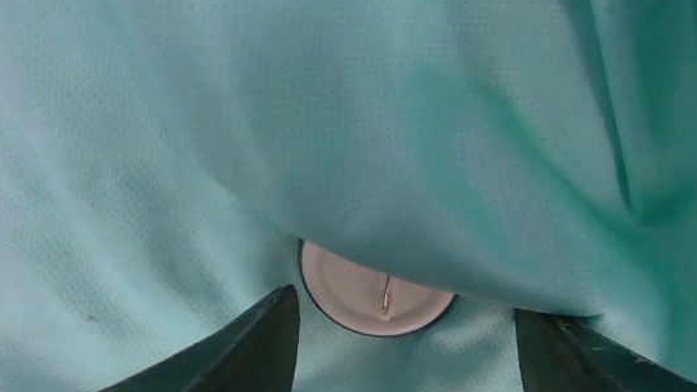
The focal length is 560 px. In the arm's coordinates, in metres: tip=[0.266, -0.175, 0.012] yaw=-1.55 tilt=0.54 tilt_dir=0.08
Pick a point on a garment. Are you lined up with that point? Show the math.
Garment: at (601, 120)
Where the gripper would land: (407, 302)
Gap right in the picture ≈ 0.042 m
Gap up in the picture ≈ 0.050 m
Picture right, in the arm's axes = (cos(yaw), sin(yaw)) = (cos(-1.55), sin(-1.55)) = (0.021, -1.000)
Picture up, in the arm's axes = (-sin(yaw), cos(yaw)) = (1.000, 0.021)
Move = gap right * picture right + gap up * picture up = 0.042 * (0.021, -1.000) + 0.050 * (1.000, 0.021) = (0.051, -0.041) m
Goal = tip + move = (0.266, -0.175) + (0.051, -0.041) = (0.317, -0.216) m
Length of the move = sqrt(0.051^2 + (-0.041)^2) = 0.065 m
Lined up (within 0.02 m)? 0.065 >= 0.02, so no
